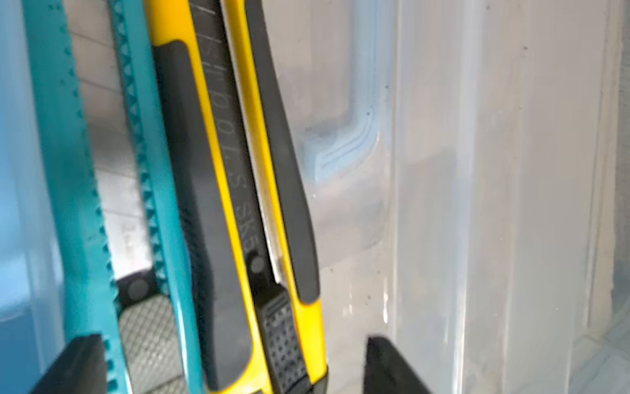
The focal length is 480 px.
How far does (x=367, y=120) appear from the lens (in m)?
0.28

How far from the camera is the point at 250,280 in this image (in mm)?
137

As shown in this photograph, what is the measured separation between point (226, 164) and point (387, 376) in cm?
5.8

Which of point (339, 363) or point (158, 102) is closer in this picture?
point (158, 102)

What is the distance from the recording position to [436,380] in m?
0.18

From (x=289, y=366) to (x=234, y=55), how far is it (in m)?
0.08

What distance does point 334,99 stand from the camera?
0.840 feet

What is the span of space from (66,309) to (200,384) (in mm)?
44

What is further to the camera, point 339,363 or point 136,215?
point 339,363

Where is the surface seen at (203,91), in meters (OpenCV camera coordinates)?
(-0.027, -0.023, 0.110)

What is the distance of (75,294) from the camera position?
0.11m

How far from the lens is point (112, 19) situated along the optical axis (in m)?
0.10

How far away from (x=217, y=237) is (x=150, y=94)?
38mm

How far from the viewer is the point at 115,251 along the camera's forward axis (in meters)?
0.11

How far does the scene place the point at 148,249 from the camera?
0.12 meters

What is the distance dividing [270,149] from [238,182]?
1.2cm

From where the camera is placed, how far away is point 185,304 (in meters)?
0.13

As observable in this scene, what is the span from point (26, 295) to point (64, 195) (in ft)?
0.35

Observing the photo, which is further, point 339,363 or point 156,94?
point 339,363

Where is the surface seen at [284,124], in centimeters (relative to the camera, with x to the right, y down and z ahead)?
(-0.9, -1.8, 12.9)

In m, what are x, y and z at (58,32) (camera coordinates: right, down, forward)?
(-0.052, -0.031, 0.088)
